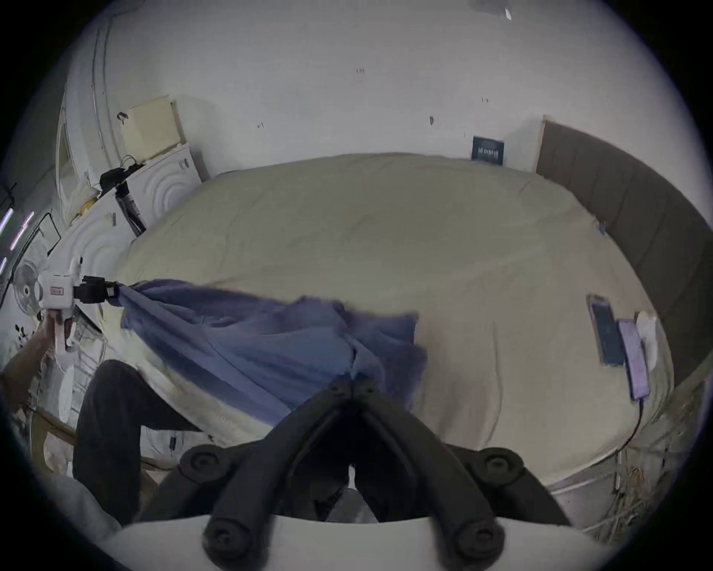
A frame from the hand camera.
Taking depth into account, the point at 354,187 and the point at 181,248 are 54 centimetres apart.
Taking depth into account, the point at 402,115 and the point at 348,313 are 105 centimetres apart.
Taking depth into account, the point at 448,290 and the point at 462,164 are 72 centimetres apart.
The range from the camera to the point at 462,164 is 71 centimetres.
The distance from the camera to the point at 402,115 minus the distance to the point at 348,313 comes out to 53 centimetres.
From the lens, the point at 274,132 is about 97 centimetres away.
